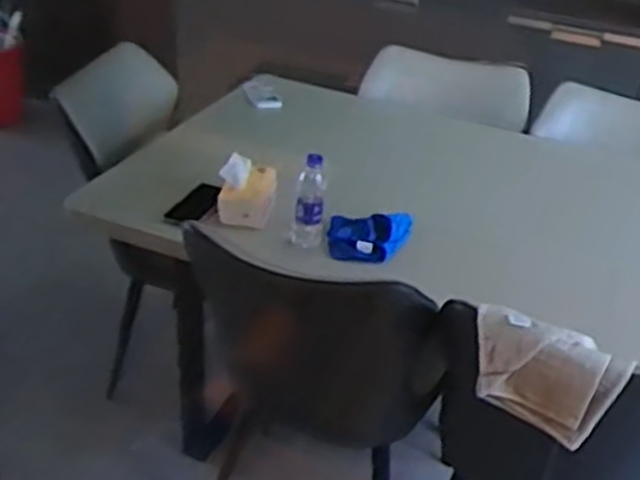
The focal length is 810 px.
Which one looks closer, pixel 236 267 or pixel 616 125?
pixel 236 267

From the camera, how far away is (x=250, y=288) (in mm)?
1722

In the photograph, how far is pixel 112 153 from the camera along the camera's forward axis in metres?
2.071

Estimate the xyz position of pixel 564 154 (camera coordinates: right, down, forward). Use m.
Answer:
(0.642, -0.224, 2.114)

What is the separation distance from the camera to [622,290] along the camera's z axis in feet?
7.060

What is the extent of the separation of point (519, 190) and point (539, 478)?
95.0 centimetres

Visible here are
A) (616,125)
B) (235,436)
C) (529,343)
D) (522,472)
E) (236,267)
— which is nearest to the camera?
(529,343)

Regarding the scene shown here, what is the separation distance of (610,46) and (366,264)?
1.447 meters

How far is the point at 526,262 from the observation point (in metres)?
2.193

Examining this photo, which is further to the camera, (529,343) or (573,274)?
(573,274)

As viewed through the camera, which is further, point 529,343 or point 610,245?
point 610,245

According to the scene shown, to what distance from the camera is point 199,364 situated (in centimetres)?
187.2

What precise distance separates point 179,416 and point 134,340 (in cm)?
21.1

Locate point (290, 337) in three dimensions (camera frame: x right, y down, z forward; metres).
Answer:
(-0.062, 0.210, 1.754)

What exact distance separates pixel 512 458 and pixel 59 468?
1.054 m

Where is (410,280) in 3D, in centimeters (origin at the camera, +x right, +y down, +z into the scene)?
(25.1, 11.1, 223.7)

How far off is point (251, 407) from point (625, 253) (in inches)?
41.78

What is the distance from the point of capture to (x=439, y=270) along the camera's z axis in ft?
7.277

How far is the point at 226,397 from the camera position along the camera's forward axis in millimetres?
1880

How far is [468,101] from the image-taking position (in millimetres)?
2112

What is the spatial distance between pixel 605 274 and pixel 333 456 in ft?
2.939

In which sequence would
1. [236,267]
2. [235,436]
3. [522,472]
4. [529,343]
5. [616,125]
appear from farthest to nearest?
[616,125] → [235,436] → [236,267] → [522,472] → [529,343]

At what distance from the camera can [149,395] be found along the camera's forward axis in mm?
1948
